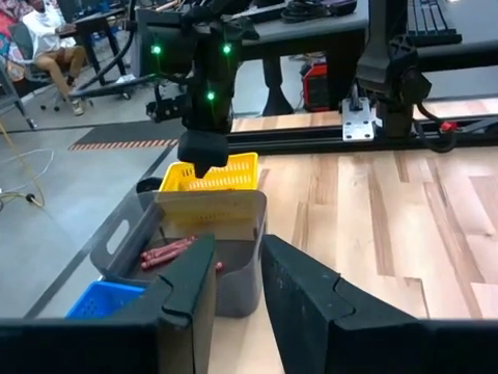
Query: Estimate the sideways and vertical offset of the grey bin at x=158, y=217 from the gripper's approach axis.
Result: left 3.5 inches, then down 6.3 inches
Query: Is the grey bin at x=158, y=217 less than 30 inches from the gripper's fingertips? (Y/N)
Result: Y
